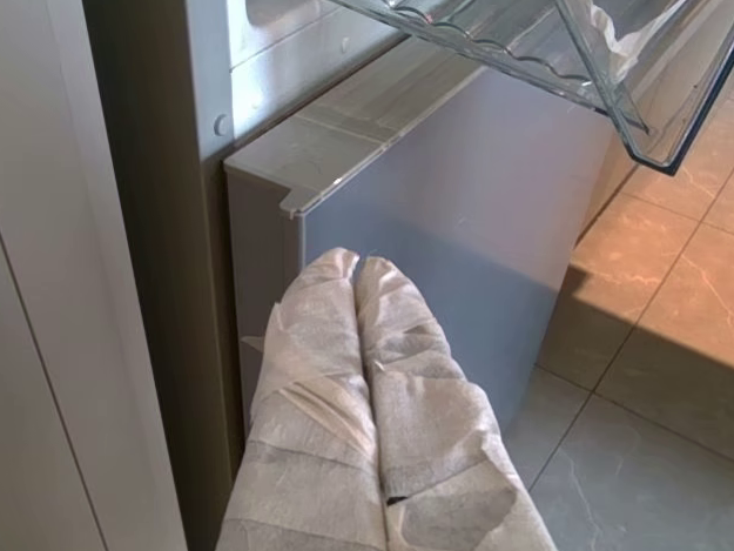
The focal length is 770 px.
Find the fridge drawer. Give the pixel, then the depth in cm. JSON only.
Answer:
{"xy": [591, 46], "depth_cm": 33.2}

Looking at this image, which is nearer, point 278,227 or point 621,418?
point 278,227

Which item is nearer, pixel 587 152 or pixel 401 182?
pixel 401 182

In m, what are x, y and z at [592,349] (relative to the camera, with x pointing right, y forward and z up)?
(0.384, 1.378, -0.130)

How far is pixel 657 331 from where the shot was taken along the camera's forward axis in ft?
4.668

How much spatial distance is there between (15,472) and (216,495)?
211 millimetres

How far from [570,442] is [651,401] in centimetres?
17.3

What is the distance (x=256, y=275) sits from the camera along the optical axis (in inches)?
15.40

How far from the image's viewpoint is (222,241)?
39.9 cm

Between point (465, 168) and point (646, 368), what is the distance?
961 mm

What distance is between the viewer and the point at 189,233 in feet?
1.279

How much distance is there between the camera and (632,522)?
3.731 feet

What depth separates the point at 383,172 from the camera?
40.1 centimetres

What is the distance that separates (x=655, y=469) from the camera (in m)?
1.206

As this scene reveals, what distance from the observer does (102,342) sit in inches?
15.05

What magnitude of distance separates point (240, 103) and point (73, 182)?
0.098 metres

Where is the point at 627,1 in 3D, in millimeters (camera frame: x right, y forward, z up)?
(122, 388, 130)

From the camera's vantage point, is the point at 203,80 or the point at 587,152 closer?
the point at 203,80
